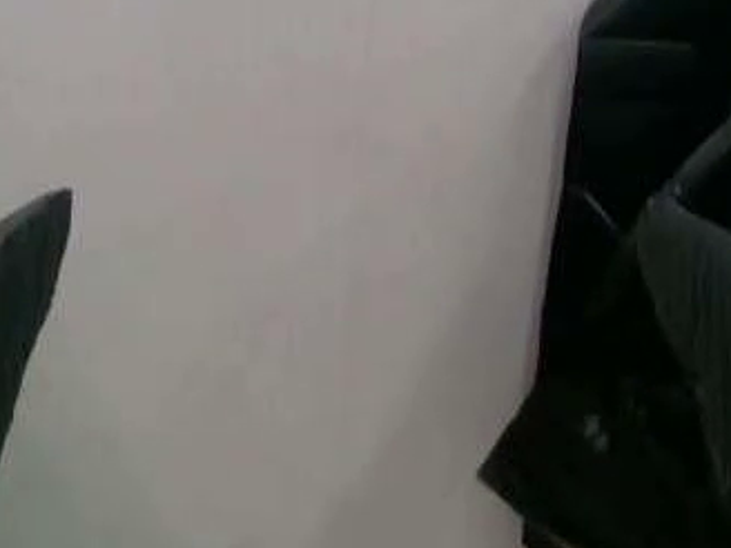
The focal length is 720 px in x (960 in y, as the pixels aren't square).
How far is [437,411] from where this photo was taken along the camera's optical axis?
0.472 meters

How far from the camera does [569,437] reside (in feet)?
1.444

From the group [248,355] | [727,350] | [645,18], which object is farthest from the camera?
[248,355]

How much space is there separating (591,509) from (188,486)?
255 mm

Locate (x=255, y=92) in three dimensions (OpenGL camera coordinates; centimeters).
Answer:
(-6.3, 7.8, -40.6)

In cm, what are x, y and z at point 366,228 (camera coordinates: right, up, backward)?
(0.1, 2.1, -43.4)

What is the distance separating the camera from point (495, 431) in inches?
18.80

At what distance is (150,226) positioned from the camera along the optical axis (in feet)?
1.403

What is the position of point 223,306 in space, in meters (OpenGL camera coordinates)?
(-0.088, -0.015, -0.446)

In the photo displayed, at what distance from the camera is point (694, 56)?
0.386 meters

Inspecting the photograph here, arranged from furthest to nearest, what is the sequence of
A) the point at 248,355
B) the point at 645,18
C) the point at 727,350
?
the point at 248,355 > the point at 645,18 > the point at 727,350

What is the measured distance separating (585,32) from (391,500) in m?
0.253

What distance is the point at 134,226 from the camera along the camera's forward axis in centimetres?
42.7

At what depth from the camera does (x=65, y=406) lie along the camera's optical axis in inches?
18.24

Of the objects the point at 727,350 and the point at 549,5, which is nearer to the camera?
the point at 727,350

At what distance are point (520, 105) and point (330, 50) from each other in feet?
0.358

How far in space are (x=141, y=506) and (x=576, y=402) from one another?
28.7 centimetres

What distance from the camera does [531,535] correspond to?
0.460 meters

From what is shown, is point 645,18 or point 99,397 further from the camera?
point 99,397

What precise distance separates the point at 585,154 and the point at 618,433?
125mm

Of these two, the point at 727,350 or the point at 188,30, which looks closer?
the point at 727,350

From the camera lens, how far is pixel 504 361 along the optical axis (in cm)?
46.2
